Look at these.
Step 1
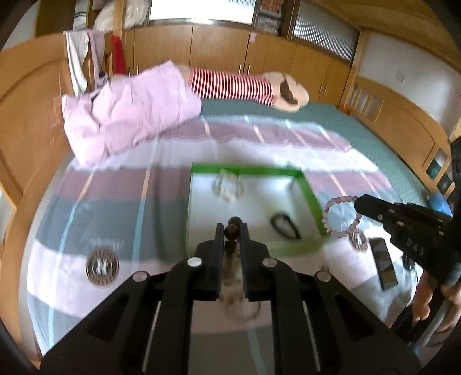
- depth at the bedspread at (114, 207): 14.0 inches
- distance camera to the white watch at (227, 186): 16.1 inches
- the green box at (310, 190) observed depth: 15.3 inches
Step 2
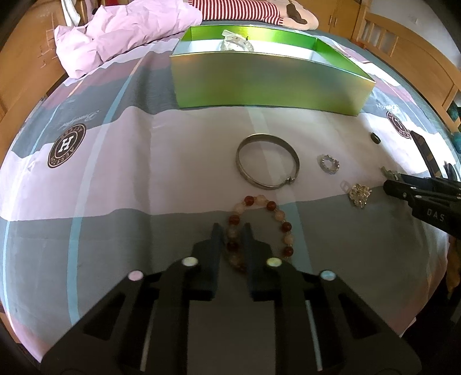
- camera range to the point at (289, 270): 2.7 inches
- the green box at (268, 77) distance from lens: 6.7 inches
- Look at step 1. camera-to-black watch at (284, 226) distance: 15.1 inches
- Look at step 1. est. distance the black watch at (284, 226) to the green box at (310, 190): 4.2 inches
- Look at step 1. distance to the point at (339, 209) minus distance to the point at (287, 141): -9.7 inches
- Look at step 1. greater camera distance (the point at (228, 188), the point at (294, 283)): The point at (228, 188)
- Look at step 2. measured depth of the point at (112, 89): 9.4 inches
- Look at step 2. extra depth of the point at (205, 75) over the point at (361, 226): 1.3 inches
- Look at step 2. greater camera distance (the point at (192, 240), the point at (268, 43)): The point at (268, 43)
